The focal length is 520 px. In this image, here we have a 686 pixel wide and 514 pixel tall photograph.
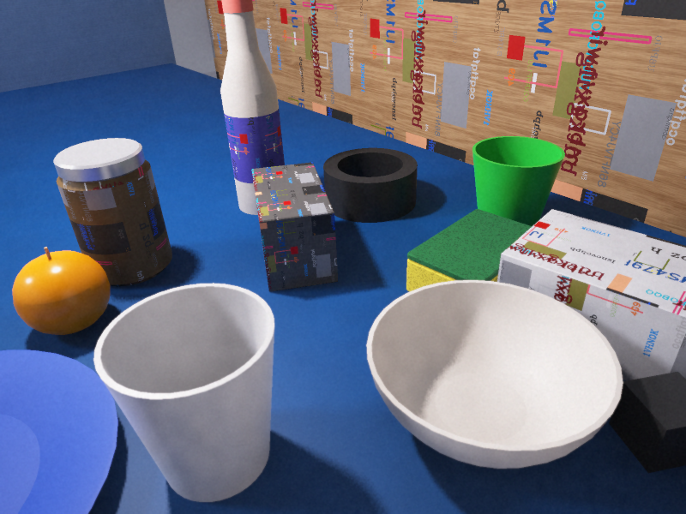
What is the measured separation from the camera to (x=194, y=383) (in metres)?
0.334

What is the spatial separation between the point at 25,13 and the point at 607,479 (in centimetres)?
139.5

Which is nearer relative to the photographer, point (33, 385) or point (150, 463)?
point (150, 463)

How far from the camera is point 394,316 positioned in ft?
1.194

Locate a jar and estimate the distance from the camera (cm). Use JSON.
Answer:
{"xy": [114, 208], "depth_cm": 44.7}

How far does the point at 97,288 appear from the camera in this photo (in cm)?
41.8

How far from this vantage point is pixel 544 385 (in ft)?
1.152

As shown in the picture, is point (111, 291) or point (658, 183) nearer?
point (111, 291)

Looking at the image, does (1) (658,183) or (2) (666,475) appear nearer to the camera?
(2) (666,475)

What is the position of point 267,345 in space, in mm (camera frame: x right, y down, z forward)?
(-38, 45, 263)

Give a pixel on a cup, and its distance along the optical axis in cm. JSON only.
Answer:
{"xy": [514, 182], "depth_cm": 50.9}

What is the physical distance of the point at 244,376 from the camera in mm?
251

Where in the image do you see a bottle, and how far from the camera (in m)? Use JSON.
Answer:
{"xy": [249, 104], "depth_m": 0.540}

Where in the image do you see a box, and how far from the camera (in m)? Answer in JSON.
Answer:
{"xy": [295, 226], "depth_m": 0.445}

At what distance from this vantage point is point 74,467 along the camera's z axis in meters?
0.308

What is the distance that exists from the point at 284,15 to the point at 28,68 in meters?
0.610

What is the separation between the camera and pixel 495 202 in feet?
1.751

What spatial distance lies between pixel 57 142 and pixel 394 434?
2.610 feet

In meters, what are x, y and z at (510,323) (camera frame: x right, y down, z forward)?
(0.122, 0.049, 0.380)

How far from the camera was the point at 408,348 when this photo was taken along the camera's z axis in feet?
1.218

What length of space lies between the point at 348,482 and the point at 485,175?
0.337 meters
